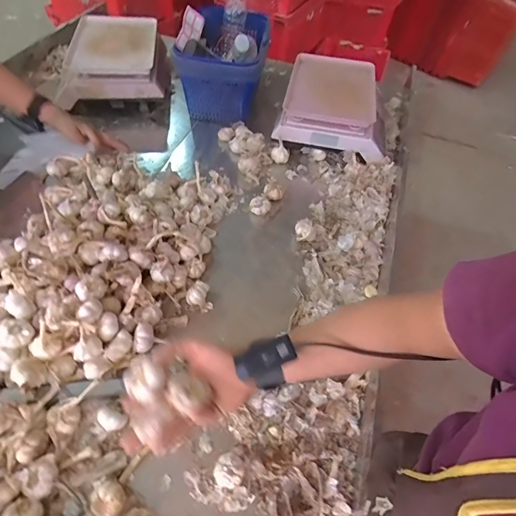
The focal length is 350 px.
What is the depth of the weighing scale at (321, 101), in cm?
78.2
